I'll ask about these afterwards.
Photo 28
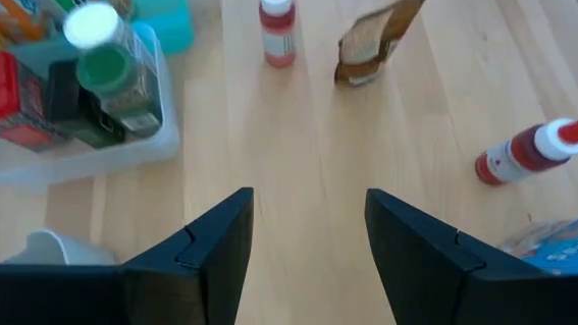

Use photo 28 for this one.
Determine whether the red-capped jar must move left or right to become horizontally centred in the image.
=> Right.
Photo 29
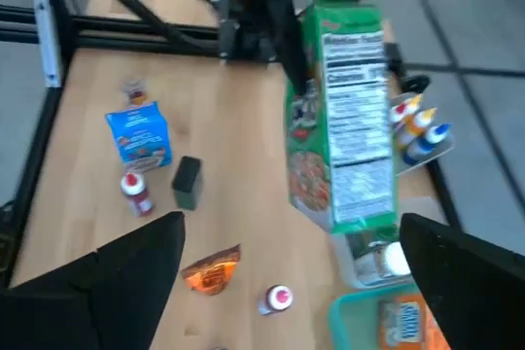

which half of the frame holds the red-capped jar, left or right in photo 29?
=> Left.
